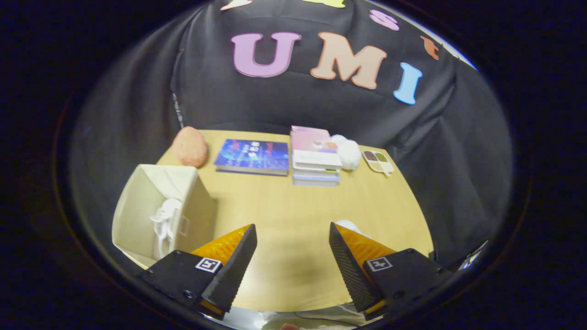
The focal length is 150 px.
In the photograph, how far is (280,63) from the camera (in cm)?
51.6

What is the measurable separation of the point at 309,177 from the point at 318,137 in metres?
0.209

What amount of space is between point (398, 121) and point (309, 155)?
71.0 centimetres

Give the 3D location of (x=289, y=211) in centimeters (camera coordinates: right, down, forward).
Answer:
(-2.2, 13.8, 42.8)

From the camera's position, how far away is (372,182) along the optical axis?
59.5 centimetres

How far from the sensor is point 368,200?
1.696ft

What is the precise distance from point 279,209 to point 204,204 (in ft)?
0.696

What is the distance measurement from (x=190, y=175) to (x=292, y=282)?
376mm

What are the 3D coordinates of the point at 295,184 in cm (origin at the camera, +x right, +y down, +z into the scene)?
(-0.5, 5.2, 51.5)

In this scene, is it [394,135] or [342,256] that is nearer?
[342,256]

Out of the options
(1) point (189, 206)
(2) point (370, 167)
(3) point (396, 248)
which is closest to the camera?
(1) point (189, 206)

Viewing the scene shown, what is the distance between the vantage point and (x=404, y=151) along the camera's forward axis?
87.0cm

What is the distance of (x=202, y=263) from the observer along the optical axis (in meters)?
0.058

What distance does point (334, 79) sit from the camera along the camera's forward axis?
0.584m

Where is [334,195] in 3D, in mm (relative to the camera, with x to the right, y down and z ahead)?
(131, 101, 508)

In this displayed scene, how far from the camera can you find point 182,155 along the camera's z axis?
403 mm

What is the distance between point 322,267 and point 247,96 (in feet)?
2.766

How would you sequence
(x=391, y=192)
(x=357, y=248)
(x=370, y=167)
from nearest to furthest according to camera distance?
(x=357, y=248)
(x=391, y=192)
(x=370, y=167)

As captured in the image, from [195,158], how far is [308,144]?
1.342 feet

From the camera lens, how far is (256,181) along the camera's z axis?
0.485 metres

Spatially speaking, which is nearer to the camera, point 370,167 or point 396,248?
point 396,248

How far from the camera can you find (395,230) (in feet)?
1.380

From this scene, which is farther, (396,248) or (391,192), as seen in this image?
(391,192)
